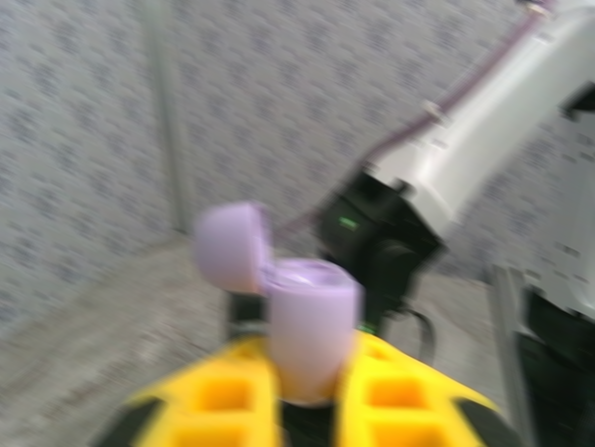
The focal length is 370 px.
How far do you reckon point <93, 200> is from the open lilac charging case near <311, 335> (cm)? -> 74.4 cm
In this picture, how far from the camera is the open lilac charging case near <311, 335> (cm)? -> 7.2 cm
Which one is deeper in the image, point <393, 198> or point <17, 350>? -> point <17, 350>
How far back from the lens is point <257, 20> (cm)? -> 69.7 cm
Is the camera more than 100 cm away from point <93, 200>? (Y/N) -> N
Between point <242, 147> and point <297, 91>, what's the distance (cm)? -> 18.1 cm
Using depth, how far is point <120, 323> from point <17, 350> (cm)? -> 13.7 cm
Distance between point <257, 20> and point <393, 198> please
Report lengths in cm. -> 62.9 cm
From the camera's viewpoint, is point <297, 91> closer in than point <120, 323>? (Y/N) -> N
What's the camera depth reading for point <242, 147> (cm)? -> 81.5 cm
